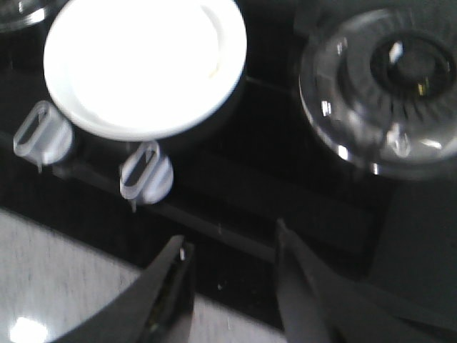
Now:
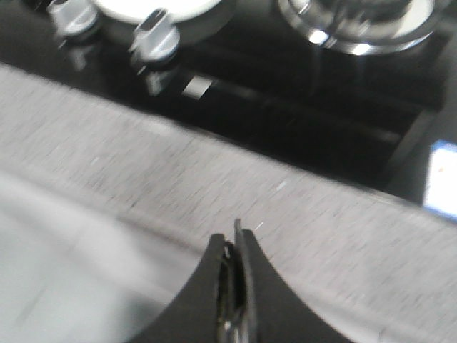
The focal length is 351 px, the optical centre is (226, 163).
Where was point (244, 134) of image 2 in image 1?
[254, 308]
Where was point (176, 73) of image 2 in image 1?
[173, 214]
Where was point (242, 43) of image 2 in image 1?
[251, 161]
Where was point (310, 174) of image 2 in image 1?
out of view
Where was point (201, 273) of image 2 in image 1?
on the gripper
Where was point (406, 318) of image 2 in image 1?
out of view
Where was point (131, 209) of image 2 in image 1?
out of view
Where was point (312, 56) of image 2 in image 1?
[336, 181]
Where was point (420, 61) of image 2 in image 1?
out of view
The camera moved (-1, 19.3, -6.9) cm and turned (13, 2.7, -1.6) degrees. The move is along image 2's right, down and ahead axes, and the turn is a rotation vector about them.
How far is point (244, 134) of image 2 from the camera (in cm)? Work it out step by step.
Same point in image 1: (254, 308)
Lens distortion: small
Without the rotation = (254, 308) rotated by (-13, -2.7, 1.6) degrees = (234, 413)
Disparity in y = 413 − 134 = 279 px
Pixels from centre = 413 − 163 = 250 px
Depth = (focal length × move down − pixels from centre × move ahead) ÷ disparity = (351 × 19.3 − 250 × (-6.9)) ÷ 279 = (6774.3 − (-1725)) ÷ 279 = 8499.3 ÷ 279 = 30.5 cm
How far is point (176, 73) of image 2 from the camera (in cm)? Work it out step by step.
Same point in image 1: (173, 214)
Lens distortion: small
Without the rotation = (173, 214) rotated by (-13, -2.7, 1.6) degrees = (149, 299)
Disparity in y = 299 − 73 = 226 px
Pixels from centre = 299 − 163 = 136 px
Depth = (focal length × move down − pixels from centre × move ahead) ÷ disparity = (351 × 19.3 − 136 × (-6.9)) ÷ 226 = (6774.3 − (-938.4)) ÷ 226 = 7712.7 ÷ 226 = 34.1 cm
